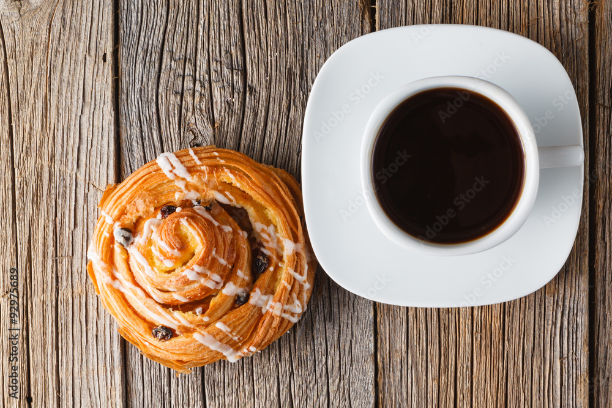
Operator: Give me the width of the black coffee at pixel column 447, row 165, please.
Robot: ~75 mm
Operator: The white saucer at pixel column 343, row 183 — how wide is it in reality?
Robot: ~147 mm
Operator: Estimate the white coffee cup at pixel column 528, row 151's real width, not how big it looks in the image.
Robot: ~84 mm
